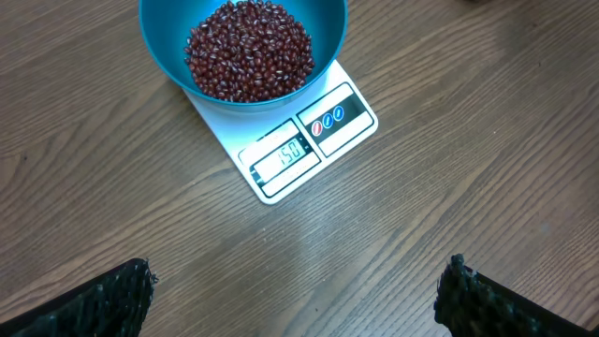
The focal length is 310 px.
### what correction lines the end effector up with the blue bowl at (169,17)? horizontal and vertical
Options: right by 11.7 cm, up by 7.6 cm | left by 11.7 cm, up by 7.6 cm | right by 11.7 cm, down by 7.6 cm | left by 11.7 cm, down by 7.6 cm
left by 11.7 cm, up by 7.6 cm

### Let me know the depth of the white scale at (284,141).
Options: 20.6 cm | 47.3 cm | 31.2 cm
31.2 cm

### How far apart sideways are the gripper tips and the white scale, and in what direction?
Left by 1.6 cm.

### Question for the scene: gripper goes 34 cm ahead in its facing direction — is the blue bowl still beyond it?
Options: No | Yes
No

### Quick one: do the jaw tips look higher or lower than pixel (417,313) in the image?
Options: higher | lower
higher

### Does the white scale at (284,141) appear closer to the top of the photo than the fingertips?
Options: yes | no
yes

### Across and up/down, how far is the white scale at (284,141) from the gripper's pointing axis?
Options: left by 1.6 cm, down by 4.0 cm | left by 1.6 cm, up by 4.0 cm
left by 1.6 cm, down by 4.0 cm

